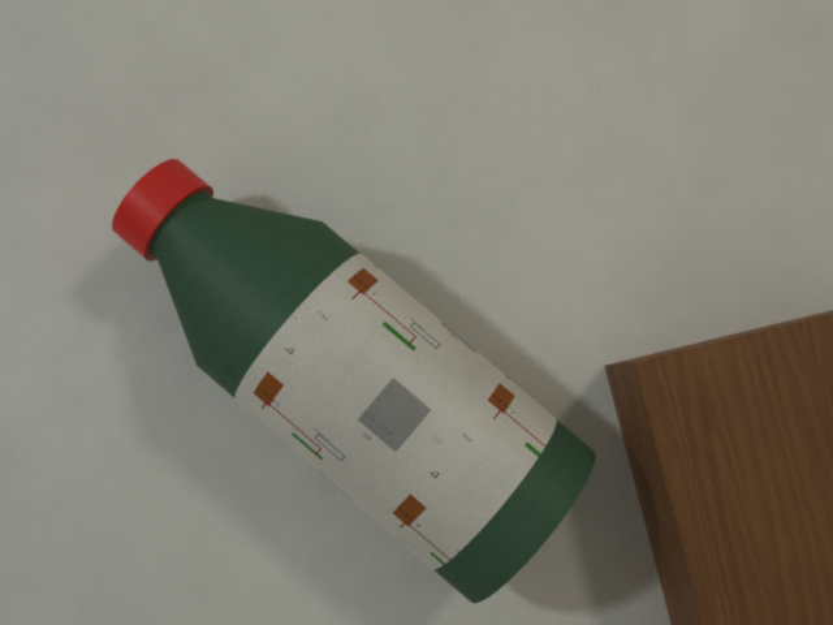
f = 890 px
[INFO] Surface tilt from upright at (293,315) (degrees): 85
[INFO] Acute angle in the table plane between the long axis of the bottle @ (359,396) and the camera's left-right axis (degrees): 40
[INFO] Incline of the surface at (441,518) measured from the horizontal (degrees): 29
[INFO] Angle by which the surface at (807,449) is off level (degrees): 0
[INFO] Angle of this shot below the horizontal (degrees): 85
